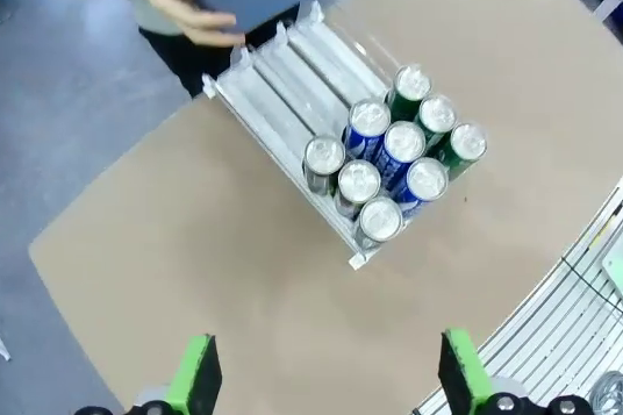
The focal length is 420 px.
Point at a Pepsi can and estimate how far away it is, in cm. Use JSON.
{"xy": [369, 113], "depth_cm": 50.8}
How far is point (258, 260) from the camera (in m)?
0.61
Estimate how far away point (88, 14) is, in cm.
165.3
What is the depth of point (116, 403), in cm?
132.2
